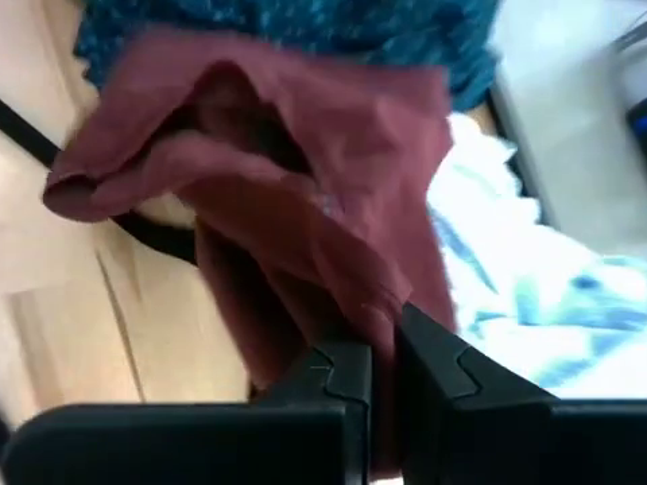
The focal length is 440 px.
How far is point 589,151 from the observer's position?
212.0 cm

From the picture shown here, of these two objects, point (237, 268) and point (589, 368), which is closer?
point (237, 268)

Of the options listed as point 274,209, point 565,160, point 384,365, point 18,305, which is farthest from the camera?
point 565,160

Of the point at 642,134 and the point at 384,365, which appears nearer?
the point at 384,365

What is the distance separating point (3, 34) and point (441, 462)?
1.019 feet

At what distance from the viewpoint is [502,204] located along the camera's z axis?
1.021 ft

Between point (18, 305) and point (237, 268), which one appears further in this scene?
point (18, 305)

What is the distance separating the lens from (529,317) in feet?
0.916

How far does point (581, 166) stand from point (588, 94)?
1.445ft

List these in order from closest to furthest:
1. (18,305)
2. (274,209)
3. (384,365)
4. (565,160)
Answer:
(384,365), (274,209), (18,305), (565,160)

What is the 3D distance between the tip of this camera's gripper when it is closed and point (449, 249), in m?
0.177

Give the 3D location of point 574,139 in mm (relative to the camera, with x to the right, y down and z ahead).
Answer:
(1229, -505, 2088)

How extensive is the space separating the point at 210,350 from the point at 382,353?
0.205m

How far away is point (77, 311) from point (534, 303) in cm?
27.7

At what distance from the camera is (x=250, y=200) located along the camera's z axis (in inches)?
4.18

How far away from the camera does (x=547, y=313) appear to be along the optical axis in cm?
28.5

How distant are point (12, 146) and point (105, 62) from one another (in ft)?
0.232

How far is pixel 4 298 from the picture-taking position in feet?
0.743

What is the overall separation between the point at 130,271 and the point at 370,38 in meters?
0.202

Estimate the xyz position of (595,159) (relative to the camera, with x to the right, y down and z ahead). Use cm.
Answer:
(136.0, -41.5, 213.1)

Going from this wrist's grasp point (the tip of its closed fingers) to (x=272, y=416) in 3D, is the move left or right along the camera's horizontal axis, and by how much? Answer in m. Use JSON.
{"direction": "left", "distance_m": 0.020}

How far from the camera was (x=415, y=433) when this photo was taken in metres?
0.072

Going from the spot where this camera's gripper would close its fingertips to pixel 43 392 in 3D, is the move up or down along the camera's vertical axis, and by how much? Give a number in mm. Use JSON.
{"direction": "down", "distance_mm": 57}

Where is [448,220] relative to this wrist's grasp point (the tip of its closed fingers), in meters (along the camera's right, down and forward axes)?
(0.063, -0.032, 0.165)

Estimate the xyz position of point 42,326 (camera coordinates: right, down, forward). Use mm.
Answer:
(-144, 43, 231)

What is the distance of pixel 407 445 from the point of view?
79 millimetres

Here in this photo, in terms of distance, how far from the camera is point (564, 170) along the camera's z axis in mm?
2001
